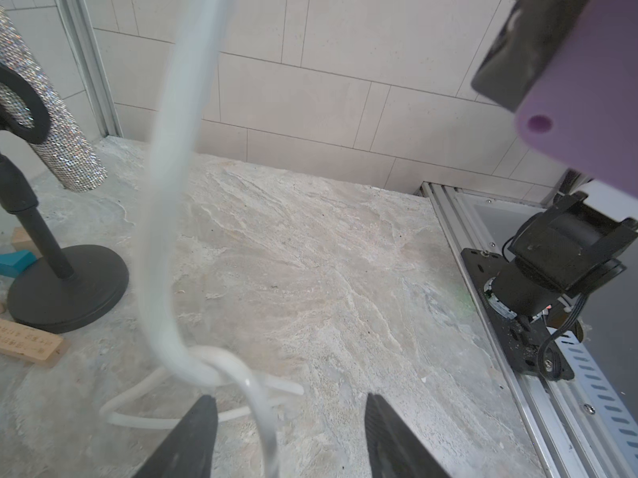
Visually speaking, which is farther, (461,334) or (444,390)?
(461,334)

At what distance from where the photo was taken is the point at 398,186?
2.189ft

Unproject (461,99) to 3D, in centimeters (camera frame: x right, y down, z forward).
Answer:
(26.9, -25.1, 55.7)

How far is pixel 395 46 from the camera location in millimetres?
503

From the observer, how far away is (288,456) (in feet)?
0.74

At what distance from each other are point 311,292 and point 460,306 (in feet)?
0.71

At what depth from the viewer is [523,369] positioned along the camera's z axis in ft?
1.11

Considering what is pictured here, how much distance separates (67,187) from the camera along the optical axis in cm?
22.7

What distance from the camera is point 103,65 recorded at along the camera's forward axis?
0.51 m

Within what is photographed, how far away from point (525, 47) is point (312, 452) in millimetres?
280

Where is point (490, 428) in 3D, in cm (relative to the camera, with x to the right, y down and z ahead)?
(17.6, 18.5, 28.9)

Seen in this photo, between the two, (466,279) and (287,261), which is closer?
(287,261)

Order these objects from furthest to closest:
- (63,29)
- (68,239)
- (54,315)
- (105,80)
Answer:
(105,80) → (63,29) → (68,239) → (54,315)

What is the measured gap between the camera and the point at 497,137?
60.1 cm

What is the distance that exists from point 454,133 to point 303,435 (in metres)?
0.59

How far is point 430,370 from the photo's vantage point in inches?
12.56

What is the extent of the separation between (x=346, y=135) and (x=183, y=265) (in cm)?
42.3

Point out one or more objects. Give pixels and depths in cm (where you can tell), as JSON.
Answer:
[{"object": "black stand", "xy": [65, 285], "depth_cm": 26.8}, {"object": "cord", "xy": [169, 206]}]
